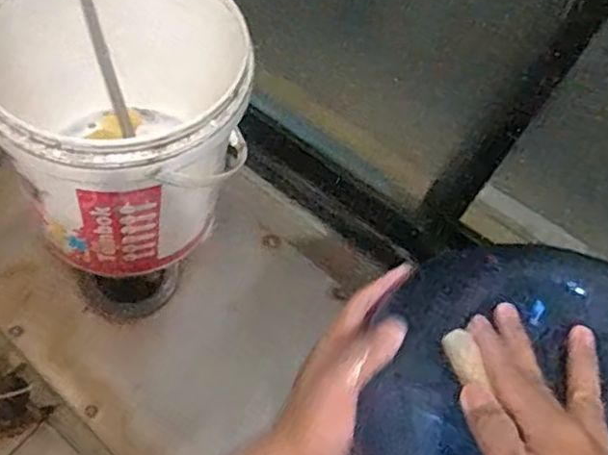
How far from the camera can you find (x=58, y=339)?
79.7 cm

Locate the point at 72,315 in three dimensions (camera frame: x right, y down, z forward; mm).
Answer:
(-306, 118, 806)

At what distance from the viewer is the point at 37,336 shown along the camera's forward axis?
79.0 cm

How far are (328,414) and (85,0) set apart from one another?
22.83 inches

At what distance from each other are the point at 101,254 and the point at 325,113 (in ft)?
1.258

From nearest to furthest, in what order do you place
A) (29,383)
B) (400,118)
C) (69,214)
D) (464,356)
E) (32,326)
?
1. (464,356)
2. (69,214)
3. (32,326)
4. (400,118)
5. (29,383)

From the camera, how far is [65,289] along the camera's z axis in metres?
0.809

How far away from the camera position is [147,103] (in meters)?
0.928

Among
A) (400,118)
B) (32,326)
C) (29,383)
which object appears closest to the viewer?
(32,326)

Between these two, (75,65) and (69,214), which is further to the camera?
(75,65)

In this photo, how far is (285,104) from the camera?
0.932 metres

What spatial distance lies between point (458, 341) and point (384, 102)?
21.33 inches

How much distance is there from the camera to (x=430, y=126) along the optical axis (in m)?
0.913

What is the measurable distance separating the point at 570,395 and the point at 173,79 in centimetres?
67.4

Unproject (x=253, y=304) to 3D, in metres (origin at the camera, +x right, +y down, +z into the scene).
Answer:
(-0.077, 0.110, 0.930)

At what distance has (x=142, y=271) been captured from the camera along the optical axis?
835mm

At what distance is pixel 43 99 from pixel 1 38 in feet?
0.404

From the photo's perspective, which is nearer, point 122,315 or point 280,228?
point 122,315

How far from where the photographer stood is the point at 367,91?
0.920m

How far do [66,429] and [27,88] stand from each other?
0.889 meters

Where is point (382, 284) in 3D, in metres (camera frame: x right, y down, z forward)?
(0.054, 0.041, 0.497)

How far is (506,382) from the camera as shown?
41.1 cm

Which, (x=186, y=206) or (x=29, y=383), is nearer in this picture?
(x=186, y=206)
